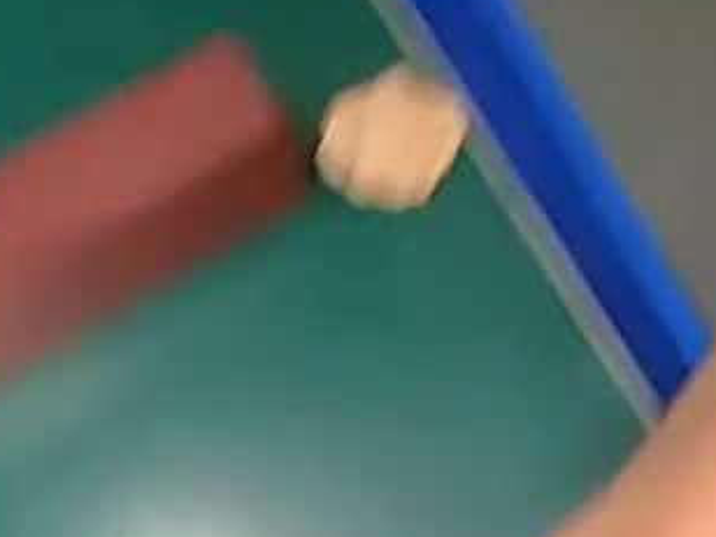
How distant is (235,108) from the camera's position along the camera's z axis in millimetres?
323

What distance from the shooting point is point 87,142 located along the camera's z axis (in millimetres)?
321

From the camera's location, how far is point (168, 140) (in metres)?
0.321

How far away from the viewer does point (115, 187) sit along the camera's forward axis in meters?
0.321

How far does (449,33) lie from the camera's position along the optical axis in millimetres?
1022

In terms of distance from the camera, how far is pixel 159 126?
321 millimetres

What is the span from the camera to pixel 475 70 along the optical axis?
40.38 inches

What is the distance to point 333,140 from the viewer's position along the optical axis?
1.184 ft
